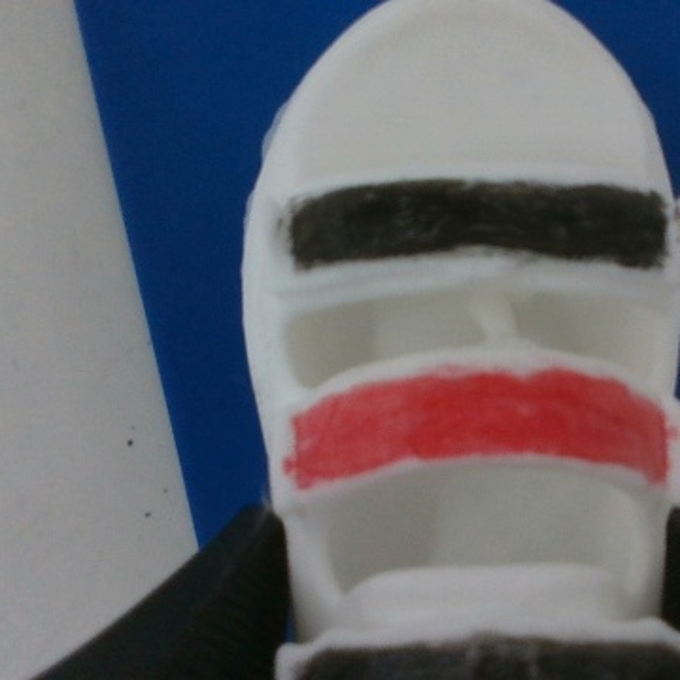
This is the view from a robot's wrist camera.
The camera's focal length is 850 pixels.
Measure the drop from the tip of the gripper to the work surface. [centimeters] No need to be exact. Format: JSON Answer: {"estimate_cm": 5}
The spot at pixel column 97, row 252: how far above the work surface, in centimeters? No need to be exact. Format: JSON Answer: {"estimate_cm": 0}
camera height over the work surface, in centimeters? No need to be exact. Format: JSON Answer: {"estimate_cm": 15}
